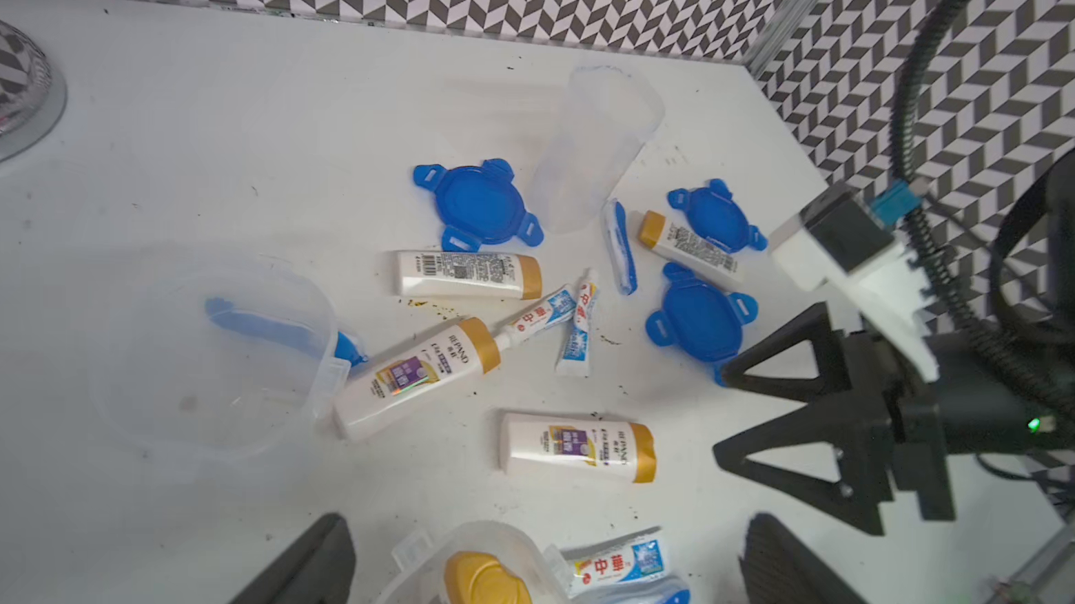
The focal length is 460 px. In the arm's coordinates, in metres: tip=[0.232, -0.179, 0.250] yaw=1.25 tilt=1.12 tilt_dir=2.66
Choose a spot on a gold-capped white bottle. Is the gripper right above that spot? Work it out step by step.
Gold-capped white bottle: at (487, 597)
Going straight down, the gripper lands at: (396, 591)
Error right in the image ≈ 0.024 m
Error up in the image ≈ -0.006 m
Image right, in the arm's axes = (cos(yaw), sin(yaw)) = (cos(1.25), sin(1.25)) = (0.315, 0.949)
Image up, in the arm's axes = (-sin(yaw), cos(yaw)) = (-0.949, 0.315)
Move = error right * image right + error up * image up = 0.024 * (0.315, 0.949) + (-0.006) * (-0.949, 0.315) = (0.013, 0.021) m
Goal = tip + move = (0.232, -0.179) + (0.013, 0.021) = (0.245, -0.158) m
Length of the move = sqrt(0.013^2 + 0.021^2) = 0.025 m
Lined up (within 0.02 m)? 0.025 >= 0.02, so no
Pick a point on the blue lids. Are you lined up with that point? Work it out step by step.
Blue lids: at (475, 204)
Going straight down, the gripper lands at: (396, 591)
Error right in the image ≈ 0.026 m
Error up in the image ≈ 0.287 m
Image right, in the arm's axes = (cos(yaw), sin(yaw)) = (cos(1.25), sin(1.25)) = (0.315, 0.949)
Image up, in the arm's axes = (-sin(yaw), cos(yaw)) = (-0.949, 0.315)
Move = error right * image right + error up * image up = 0.026 * (0.315, 0.949) + 0.287 * (-0.949, 0.315) = (-0.264, 0.115) m
Goal = tip + move = (0.232, -0.179) + (-0.264, 0.115) = (-0.032, -0.064) m
Length of the move = sqrt((-0.264)^2 + 0.115^2) = 0.288 m
Lined up (within 0.02 m)? 0.288 >= 0.02, so no
